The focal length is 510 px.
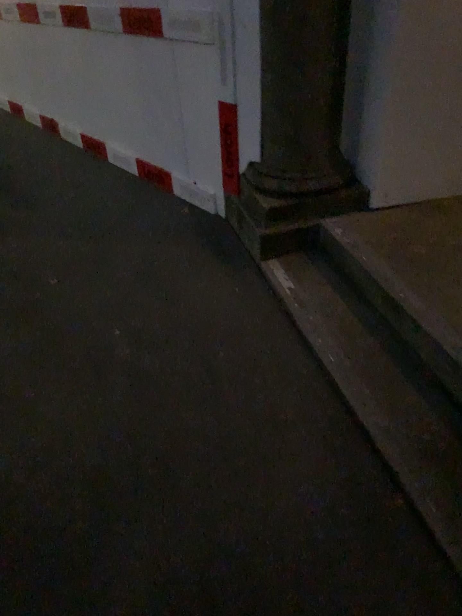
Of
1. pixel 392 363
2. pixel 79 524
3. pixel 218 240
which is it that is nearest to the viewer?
pixel 79 524

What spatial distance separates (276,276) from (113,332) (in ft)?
2.72

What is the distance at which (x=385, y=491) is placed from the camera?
60.5 inches

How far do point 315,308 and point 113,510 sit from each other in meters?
1.20

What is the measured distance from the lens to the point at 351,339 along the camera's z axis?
6.84 ft

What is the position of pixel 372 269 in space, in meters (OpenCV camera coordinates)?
(0.62, -0.14, 2.19)

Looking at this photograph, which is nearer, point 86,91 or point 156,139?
point 156,139

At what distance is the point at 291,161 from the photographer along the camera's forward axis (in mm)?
2549

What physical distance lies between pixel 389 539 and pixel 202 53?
248 centimetres

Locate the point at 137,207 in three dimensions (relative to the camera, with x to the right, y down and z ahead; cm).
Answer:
(-63, -64, 347)

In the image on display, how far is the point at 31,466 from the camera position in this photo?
1.72m

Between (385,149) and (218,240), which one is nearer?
(385,149)

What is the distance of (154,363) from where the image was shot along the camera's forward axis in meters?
2.12

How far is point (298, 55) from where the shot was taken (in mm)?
2289

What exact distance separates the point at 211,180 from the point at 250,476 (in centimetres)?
202

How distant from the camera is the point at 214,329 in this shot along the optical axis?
2.27 meters

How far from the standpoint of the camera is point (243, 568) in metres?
1.38

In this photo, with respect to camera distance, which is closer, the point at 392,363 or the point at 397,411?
the point at 397,411

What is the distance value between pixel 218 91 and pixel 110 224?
109 centimetres

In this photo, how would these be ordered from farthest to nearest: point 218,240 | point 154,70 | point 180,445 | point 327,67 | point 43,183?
1. point 43,183
2. point 154,70
3. point 218,240
4. point 327,67
5. point 180,445

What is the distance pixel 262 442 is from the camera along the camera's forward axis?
1.73m

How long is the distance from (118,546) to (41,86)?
15.2ft

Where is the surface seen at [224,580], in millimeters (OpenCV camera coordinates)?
(-17, 745, 1362)
